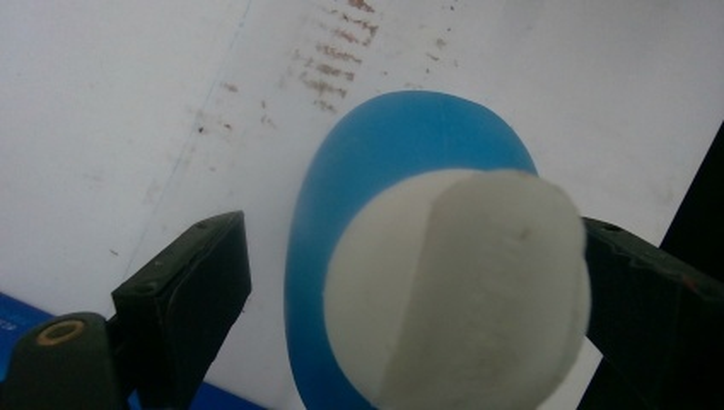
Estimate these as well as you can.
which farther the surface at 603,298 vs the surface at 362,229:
The surface at 603,298
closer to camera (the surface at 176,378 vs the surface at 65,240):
The surface at 176,378
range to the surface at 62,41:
22.7 centimeters
